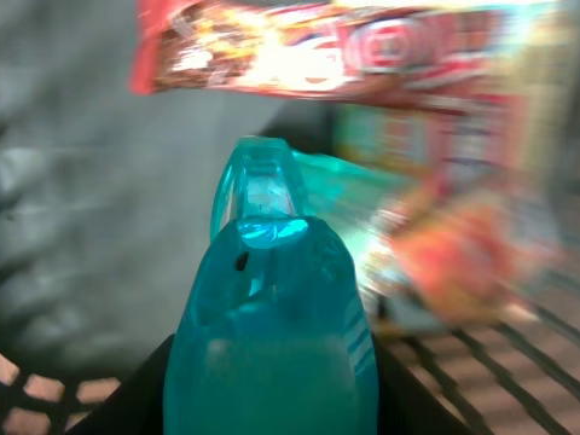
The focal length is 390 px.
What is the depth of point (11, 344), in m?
0.219
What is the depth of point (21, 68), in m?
0.190
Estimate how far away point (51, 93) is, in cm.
19.6
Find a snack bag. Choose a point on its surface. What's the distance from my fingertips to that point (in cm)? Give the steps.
Where the fingertips would meet: pixel (257, 356), depth ≈ 9.5 cm
Snack bag: pixel (375, 56), depth ≈ 19.9 cm
Ahead = object depth - fingertip depth = 19.9 - 9.5 = 10.4 cm
Right of the fingertips ≈ 5.9 cm
Down from the fingertips ≈ -11.6 cm
Distance = √(ahead² + right² + down²) = √(10.4² + 5.9² + (-11.6)²) = 16.7 cm
